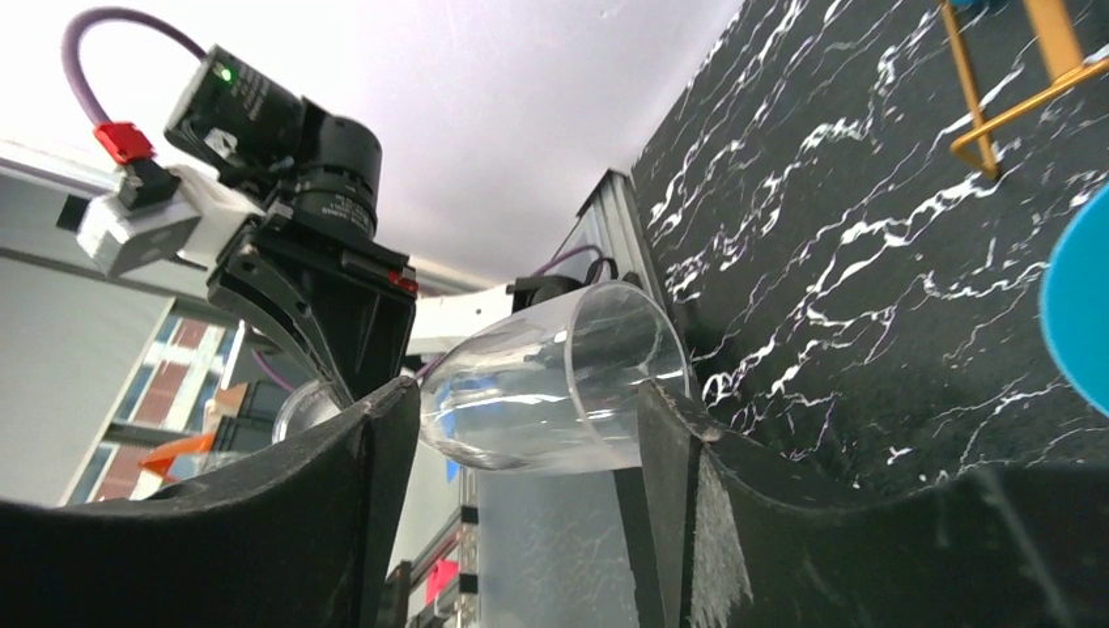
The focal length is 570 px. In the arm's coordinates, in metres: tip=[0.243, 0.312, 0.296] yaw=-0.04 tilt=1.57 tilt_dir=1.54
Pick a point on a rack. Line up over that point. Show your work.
Rack: at (1061, 51)
Spot straight below the gripper: (1068, 542)
Gap right in the image ≈ 0.124 m
Gap up in the image ≈ 0.186 m
Image right, in the arm's axes = (cos(yaw), sin(yaw)) = (cos(-0.04), sin(-0.04)) = (0.999, -0.040)
Image up, in the arm's axes = (-sin(yaw), cos(yaw)) = (0.040, 0.999)
Move = gap right × image right + gap up × image up = 0.124 × (0.999, -0.040) + 0.186 × (0.040, 0.999) = (0.131, 0.181) m
New position = tip + move = (0.243, 0.312) + (0.131, 0.181) = (0.374, 0.493) m
Length of the move = √(0.131² + 0.181²) = 0.223 m
Lined up to begin with (within 0.02 m)? 0.223 ≥ 0.02, so no
